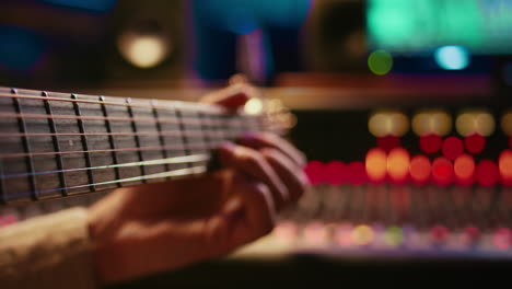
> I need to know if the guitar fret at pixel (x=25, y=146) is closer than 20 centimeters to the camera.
No
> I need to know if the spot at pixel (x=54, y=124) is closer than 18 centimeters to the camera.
No
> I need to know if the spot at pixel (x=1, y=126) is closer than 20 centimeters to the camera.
No
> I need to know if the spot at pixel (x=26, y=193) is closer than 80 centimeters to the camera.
Yes
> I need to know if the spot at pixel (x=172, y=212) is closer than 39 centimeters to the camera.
No
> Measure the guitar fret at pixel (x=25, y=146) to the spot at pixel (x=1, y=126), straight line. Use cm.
1.4
